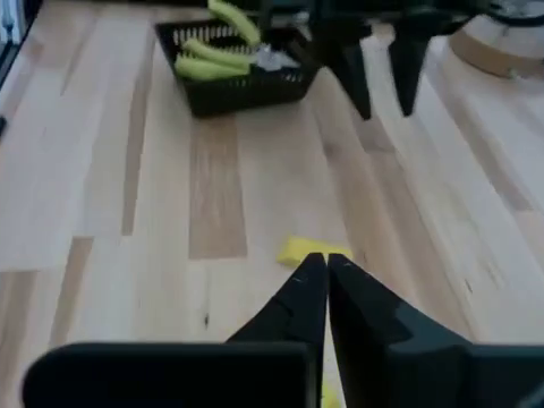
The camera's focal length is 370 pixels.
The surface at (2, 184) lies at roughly 31.6 centimeters from the camera.
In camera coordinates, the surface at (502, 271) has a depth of 31.2 centimeters.
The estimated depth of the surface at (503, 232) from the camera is 33.9 centimeters.
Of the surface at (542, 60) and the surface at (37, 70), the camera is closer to the surface at (37, 70).
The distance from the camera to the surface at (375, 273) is 29.9 centimeters.
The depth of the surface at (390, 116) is 43.1 centimeters.
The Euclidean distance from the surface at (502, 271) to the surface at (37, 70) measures 50.7 centimeters.
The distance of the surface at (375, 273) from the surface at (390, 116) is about 21.6 centimeters.
